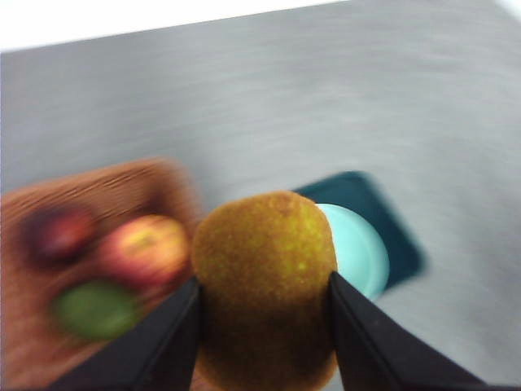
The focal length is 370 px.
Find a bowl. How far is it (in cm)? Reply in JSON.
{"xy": [362, 252], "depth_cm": 46.6}
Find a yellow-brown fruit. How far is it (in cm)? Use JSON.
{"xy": [265, 284], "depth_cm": 10.5}
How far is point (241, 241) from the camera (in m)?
0.111
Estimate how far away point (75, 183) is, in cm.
38.4
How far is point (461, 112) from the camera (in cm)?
63.6
